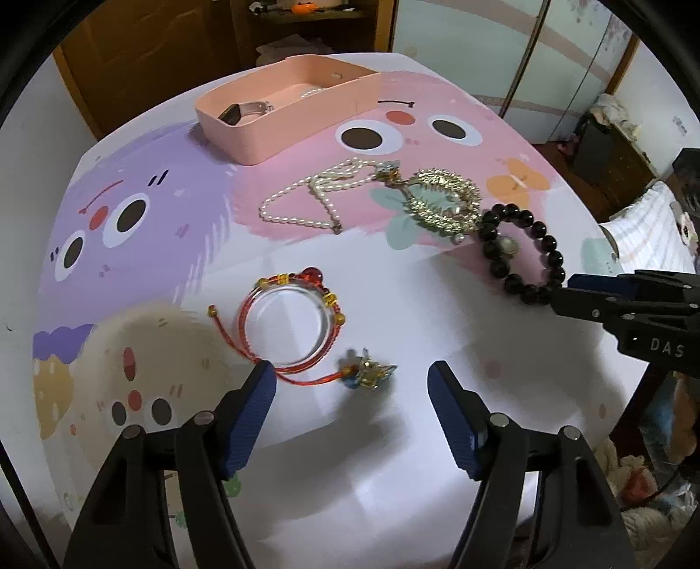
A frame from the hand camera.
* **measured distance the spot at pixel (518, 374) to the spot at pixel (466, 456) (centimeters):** 11
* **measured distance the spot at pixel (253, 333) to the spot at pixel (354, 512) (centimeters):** 12
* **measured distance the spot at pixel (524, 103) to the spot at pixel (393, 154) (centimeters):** 153
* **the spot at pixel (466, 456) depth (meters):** 0.07
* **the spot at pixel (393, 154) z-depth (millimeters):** 225
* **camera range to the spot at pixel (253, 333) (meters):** 0.16
